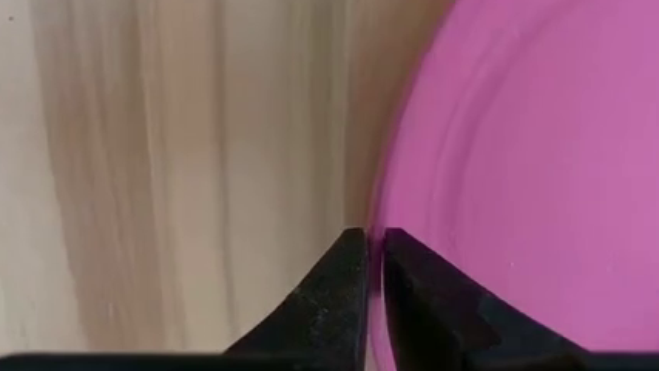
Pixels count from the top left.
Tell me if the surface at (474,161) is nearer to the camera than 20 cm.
yes
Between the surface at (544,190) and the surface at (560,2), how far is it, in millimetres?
56
